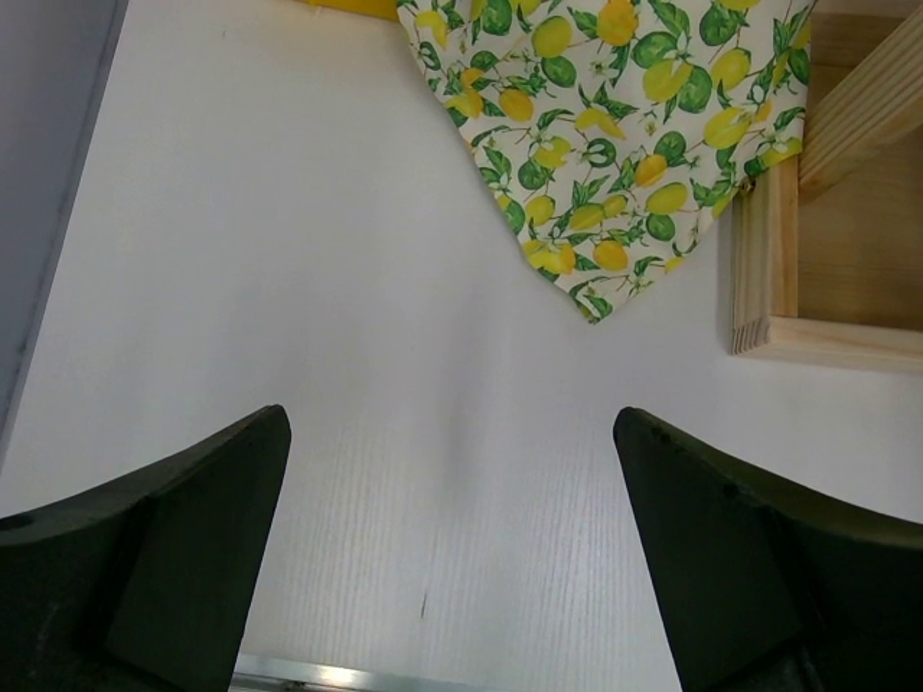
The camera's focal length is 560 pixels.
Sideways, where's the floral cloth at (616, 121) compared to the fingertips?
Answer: 8.9 cm to the right.
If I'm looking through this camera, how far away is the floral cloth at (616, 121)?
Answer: 32.3 cm.
